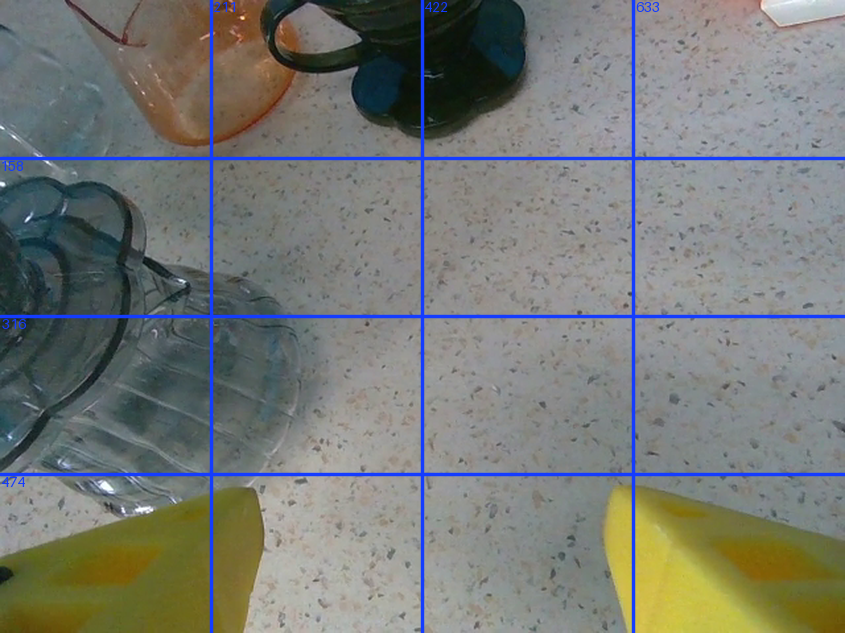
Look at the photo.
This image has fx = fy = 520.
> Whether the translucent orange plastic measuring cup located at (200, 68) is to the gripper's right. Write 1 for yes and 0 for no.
0
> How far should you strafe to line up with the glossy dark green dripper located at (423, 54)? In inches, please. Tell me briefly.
It comes to 0.1 inches to the left.
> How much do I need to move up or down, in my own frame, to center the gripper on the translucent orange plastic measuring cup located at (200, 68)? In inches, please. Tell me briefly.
Approximately 2.9 inches up.
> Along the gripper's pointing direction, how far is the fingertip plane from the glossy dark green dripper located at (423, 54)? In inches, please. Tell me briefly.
Around 7.8 inches to go.
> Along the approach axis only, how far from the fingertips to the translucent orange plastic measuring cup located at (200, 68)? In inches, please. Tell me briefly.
12.2 inches or so.
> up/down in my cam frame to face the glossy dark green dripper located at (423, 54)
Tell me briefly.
Up, in the camera frame.
